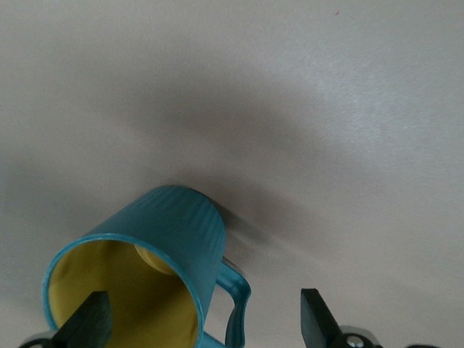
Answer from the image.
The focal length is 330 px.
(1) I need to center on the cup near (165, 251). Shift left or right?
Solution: left
